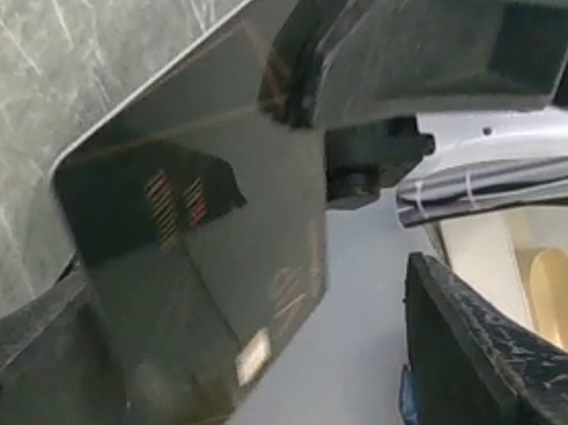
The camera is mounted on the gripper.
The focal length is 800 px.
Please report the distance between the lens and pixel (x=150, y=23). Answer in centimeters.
Roughly 52 cm.
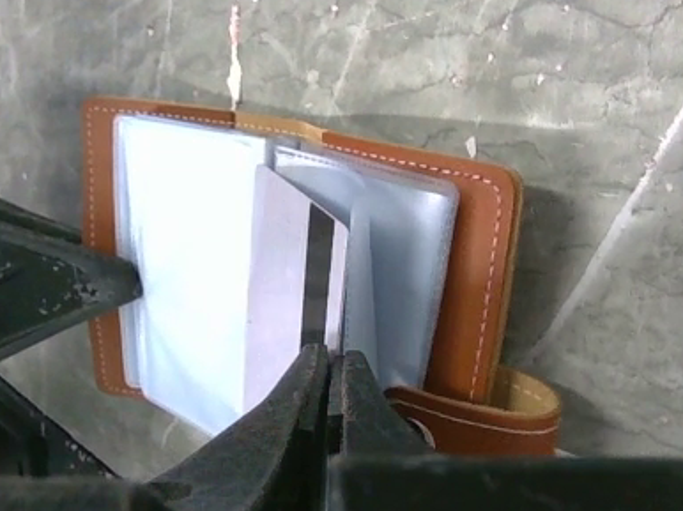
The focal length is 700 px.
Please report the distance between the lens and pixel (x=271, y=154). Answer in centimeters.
Roughly 17 cm.
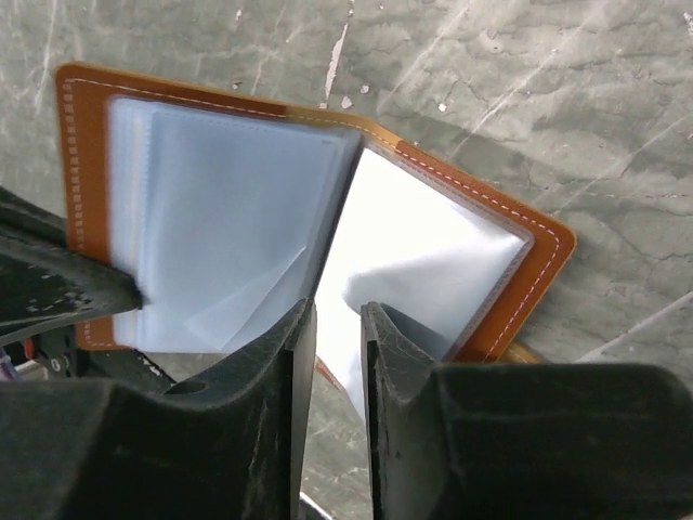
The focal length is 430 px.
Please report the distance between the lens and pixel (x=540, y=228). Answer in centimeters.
Roughly 11 cm.
